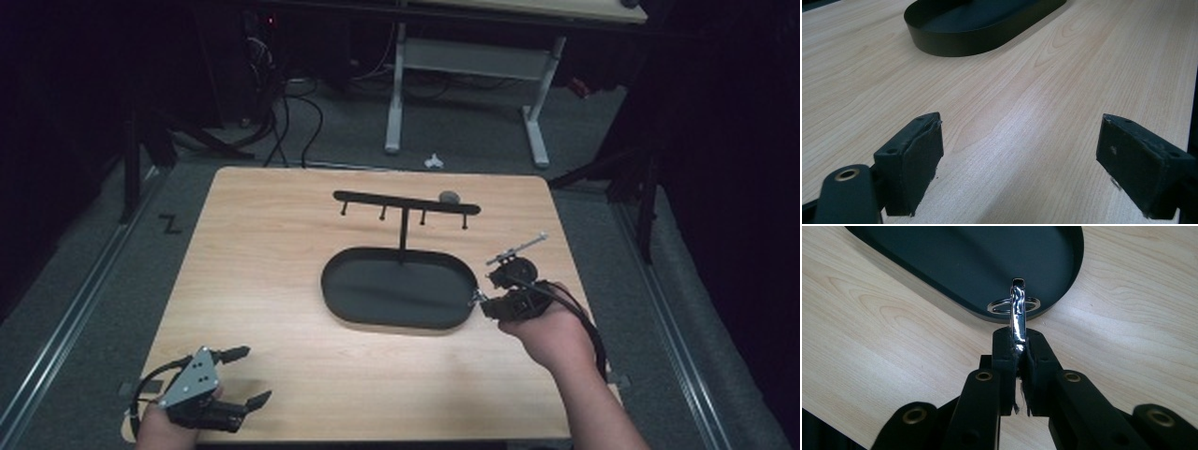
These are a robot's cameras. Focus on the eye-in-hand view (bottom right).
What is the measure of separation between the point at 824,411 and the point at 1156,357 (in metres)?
0.366

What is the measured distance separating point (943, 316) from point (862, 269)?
116 mm

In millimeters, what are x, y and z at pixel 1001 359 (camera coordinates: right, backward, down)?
(1, -78, 9)

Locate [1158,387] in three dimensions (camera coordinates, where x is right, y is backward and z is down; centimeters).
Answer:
(16.7, -21.2, 5.3)

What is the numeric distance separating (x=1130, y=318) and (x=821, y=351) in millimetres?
350

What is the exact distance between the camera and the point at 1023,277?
0.228 metres

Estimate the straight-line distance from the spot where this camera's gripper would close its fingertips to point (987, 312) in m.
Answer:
0.113

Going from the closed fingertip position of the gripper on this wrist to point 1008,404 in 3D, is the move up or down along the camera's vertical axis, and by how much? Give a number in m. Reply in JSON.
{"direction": "down", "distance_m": 0.020}

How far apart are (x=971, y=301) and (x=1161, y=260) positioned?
21.9 cm

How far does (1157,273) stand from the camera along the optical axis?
0.225 m

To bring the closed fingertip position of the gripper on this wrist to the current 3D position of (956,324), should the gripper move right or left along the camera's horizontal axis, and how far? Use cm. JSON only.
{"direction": "left", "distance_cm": 5.7}

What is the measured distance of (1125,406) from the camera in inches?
8.30

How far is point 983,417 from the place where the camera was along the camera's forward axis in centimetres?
5.5

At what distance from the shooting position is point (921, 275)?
234 mm

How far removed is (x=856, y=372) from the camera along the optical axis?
0.227 metres

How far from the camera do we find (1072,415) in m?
0.060

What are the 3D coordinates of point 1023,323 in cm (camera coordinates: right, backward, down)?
(1.0, -8.8, -0.6)

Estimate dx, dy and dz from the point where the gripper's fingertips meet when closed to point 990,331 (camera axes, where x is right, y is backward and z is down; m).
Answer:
(-0.019, -0.113, -0.013)

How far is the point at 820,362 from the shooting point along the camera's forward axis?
23.0cm

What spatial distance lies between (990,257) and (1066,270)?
3.46 inches

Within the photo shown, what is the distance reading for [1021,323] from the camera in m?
0.088

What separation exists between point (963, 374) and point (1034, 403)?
151 millimetres
